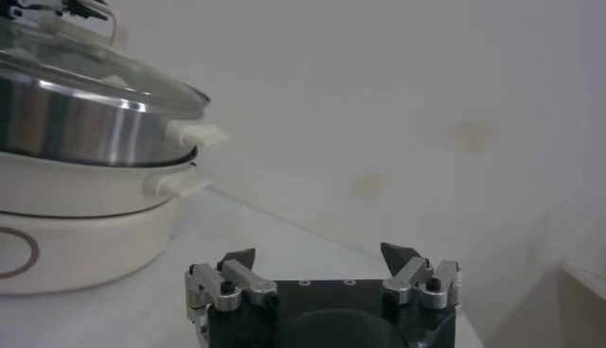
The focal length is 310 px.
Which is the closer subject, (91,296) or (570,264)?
(91,296)

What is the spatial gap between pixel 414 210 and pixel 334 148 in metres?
0.202

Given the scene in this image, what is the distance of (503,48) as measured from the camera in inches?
20.89

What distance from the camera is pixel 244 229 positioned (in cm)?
58.6

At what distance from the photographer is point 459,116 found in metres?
0.568

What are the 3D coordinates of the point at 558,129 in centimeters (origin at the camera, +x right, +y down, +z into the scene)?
(44.5, -8.9, 54.3)

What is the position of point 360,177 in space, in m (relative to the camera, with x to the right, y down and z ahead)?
(0.111, -0.005, 0.630)

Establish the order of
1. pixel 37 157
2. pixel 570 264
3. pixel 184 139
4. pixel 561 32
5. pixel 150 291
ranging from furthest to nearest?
pixel 570 264, pixel 561 32, pixel 150 291, pixel 184 139, pixel 37 157

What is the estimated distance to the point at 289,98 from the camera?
0.623m

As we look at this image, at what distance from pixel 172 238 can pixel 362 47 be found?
465 millimetres

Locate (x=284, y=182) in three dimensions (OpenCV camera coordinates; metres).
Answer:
(-0.044, 0.005, 0.664)

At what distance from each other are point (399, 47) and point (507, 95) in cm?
20.8

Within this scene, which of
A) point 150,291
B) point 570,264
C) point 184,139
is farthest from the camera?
point 570,264

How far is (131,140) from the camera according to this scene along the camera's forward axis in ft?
0.967

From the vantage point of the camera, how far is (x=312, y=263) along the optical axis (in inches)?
21.94

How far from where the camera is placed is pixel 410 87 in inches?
22.55

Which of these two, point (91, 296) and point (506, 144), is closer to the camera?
point (91, 296)

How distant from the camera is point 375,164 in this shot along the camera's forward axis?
618 millimetres

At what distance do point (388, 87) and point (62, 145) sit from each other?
1.649ft

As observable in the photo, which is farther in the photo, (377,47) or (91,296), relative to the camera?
(377,47)

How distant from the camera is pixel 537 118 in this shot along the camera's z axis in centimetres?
54.5

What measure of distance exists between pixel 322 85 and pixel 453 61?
0.237 meters

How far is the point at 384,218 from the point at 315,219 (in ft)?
0.474
